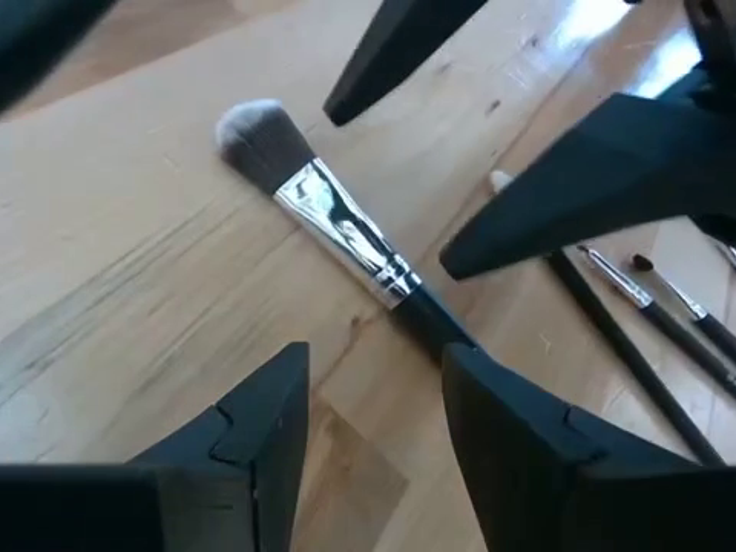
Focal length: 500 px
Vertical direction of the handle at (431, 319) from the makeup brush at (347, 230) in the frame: down
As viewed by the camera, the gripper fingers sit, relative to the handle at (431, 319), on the left.
